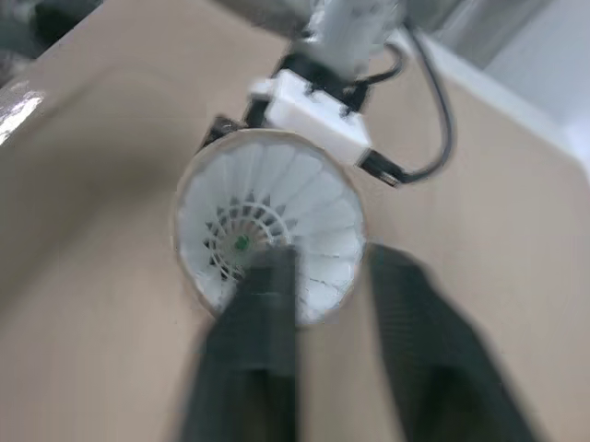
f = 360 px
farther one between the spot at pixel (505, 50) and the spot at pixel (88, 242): the spot at pixel (505, 50)
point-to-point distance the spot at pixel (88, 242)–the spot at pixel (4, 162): 7cm
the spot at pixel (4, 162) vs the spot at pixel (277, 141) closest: the spot at pixel (277, 141)
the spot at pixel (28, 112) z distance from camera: 24cm
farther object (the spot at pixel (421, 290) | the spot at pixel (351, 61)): the spot at pixel (351, 61)
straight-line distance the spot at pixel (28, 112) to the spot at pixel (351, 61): 22cm
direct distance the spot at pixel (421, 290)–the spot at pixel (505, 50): 107cm
